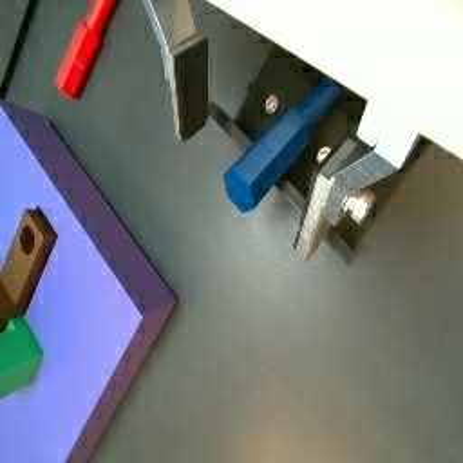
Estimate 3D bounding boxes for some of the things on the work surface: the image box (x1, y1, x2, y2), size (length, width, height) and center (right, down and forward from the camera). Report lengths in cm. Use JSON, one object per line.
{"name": "blue plastic screwdriver", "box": [224, 78, 342, 212], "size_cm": [8.1, 2.0, 8.7], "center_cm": [3.9, -4.3, 18.2]}

